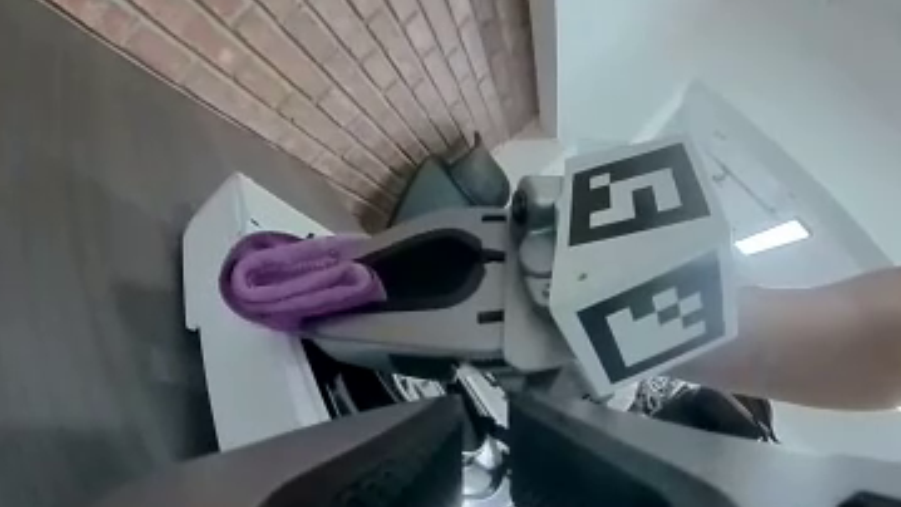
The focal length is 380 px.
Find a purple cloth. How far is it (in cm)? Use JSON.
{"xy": [279, 282], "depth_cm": 16.7}
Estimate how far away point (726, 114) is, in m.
1.563
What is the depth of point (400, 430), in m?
0.079
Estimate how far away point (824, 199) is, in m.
1.361
